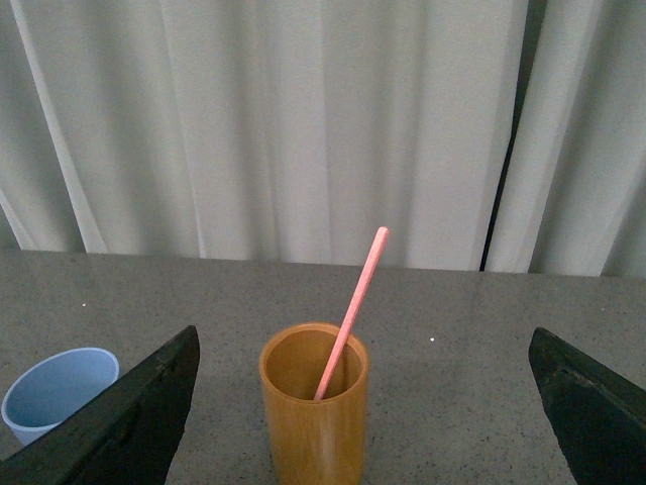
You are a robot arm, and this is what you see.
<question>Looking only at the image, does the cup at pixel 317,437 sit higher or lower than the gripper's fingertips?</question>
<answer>lower</answer>
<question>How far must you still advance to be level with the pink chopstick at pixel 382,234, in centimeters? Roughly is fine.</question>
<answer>17</answer>
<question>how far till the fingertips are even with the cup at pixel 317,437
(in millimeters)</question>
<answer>98</answer>
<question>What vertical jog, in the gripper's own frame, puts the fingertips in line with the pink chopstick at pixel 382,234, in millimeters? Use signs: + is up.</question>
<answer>-62</answer>
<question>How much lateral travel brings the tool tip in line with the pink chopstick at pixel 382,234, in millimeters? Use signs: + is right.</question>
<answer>32</answer>
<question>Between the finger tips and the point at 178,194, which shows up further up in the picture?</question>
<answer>the point at 178,194</answer>
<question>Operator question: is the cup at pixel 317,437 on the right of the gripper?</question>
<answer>no</answer>
